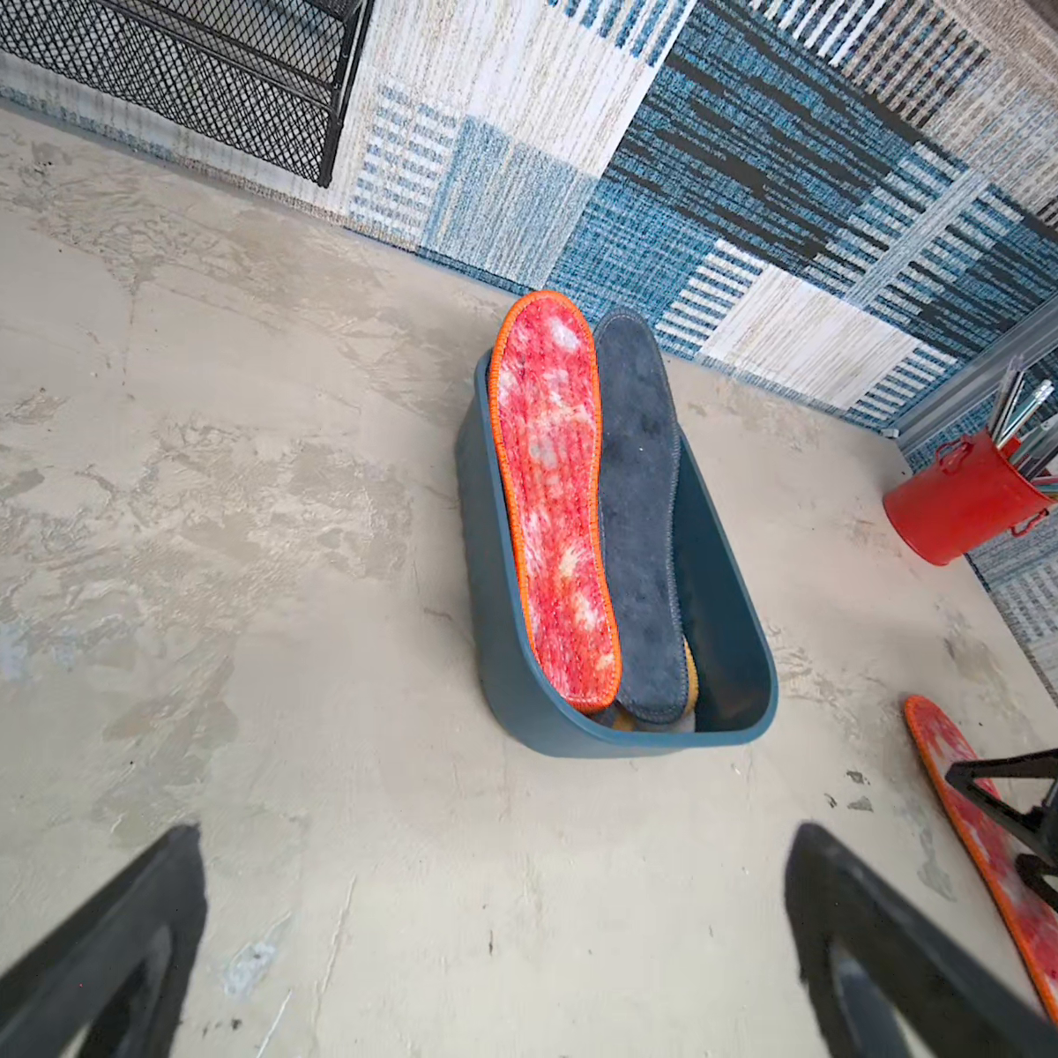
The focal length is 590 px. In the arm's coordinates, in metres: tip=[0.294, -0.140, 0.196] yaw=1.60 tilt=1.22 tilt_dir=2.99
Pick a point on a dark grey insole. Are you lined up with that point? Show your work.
Dark grey insole: at (642, 431)
Going straight down, the gripper lands at: (286, 963)
Error right in the image ~ 0.157 m
Error up in the image ~ 0.274 m
Image right, in the arm's axes = (cos(yaw), sin(yaw)) = (cos(1.60), sin(1.60)) = (-0.029, 1.000)
Image up, in the arm's axes = (-sin(yaw), cos(yaw)) = (-1.000, -0.029)
Move = error right * image right + error up * image up = 0.157 * (-0.029, 1.000) + 0.274 * (-1.000, -0.029) = (-0.279, 0.149) m
New position = tip + move = (0.294, -0.140) + (-0.279, 0.149) = (0.015, 0.009) m
Length of the move = sqrt((-0.279)**2 + 0.149**2) = 0.316 m
Lined up (within 0.02 m)? 0.316 >= 0.02, so no
